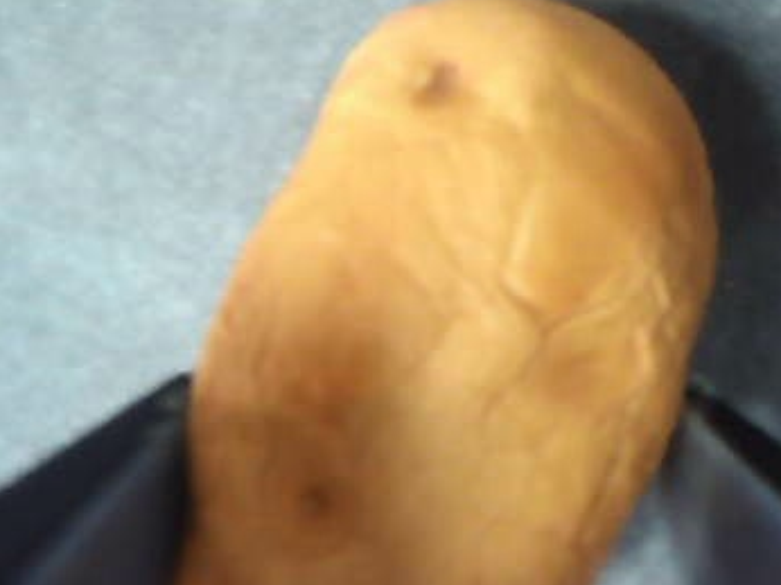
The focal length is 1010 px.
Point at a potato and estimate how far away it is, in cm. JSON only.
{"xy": [461, 367], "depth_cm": 9.8}
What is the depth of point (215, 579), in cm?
10.3
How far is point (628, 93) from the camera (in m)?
0.111
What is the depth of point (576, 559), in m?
0.099
